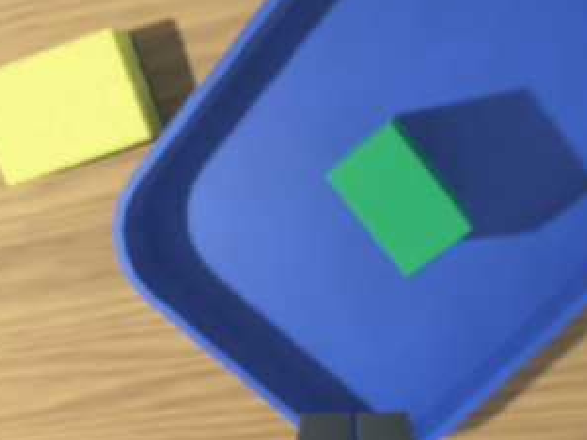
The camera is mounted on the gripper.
Question: Can you tell if the sponge at (67, 105) is closer to the camera than the block at (399, 197)? Return a boolean.
Answer: false

Question: distance camera the tray at (511, 105)
Tell me briefly.
Answer: Close to 35.7 cm.

Question: Say the depth of pixel (434, 439). Tell me briefly.
Answer: Approximately 37.2 cm.

Question: The block at (399, 197) from the sponge at (67, 105), distance? Answer in a sentence.
Answer: It's about 18.2 cm.

